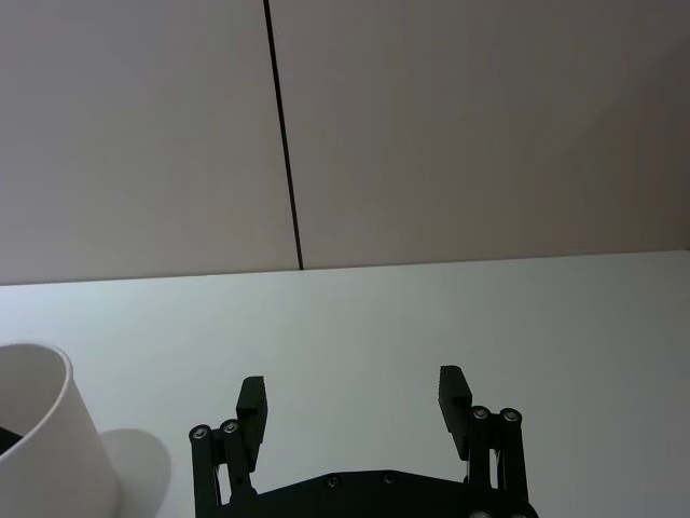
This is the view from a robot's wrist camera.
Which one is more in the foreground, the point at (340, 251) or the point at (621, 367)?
The point at (621, 367)
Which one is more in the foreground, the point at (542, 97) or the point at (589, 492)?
The point at (589, 492)
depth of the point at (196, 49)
About 35.2 centimeters
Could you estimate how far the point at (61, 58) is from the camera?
About 35.5 centimeters
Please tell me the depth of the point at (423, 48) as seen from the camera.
About 35.3 centimeters
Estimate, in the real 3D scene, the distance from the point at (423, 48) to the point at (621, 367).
About 33.0 centimeters
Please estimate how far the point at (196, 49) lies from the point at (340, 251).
About 24.2 centimeters
